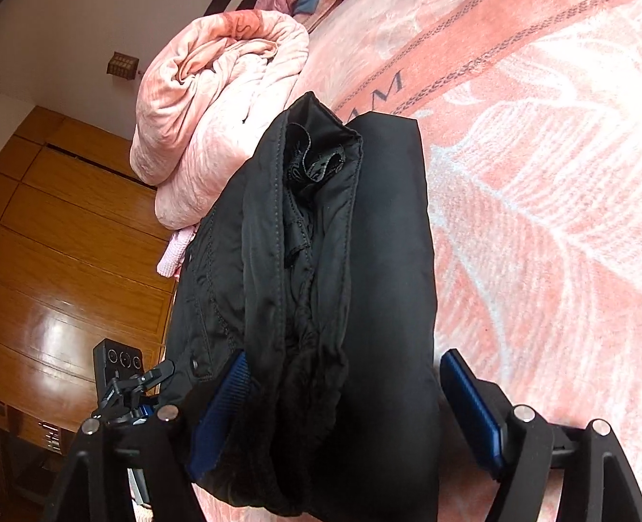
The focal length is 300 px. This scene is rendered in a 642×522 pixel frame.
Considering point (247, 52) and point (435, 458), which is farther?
point (247, 52)

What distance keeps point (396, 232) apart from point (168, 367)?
26.8 centimetres

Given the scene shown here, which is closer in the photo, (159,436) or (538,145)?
(159,436)

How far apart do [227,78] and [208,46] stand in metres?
0.112

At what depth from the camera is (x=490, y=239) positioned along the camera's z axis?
117mm

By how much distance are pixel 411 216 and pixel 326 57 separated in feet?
1.821

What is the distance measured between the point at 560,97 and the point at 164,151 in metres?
0.741

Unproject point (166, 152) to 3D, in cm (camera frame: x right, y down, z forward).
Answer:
(-38.1, -26.7, 62.0)

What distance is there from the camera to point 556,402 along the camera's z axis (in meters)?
0.069

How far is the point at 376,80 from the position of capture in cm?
27.3

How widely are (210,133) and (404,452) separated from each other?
64.6cm

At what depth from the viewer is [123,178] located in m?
1.994

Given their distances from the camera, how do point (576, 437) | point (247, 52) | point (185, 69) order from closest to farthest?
point (576, 437)
point (185, 69)
point (247, 52)

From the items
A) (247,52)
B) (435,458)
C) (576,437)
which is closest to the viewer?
(576,437)

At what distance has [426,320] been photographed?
0.116 metres

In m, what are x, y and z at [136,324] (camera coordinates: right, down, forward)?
(-1.310, 0.419, 1.757)

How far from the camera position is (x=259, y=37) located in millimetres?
627

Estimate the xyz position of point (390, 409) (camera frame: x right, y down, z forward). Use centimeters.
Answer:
(2.6, 5.7, 10.2)

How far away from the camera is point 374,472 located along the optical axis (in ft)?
0.313

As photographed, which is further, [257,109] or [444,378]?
[257,109]

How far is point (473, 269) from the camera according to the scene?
0.394 feet

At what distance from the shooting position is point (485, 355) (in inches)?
4.00

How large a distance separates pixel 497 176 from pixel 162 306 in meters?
2.210
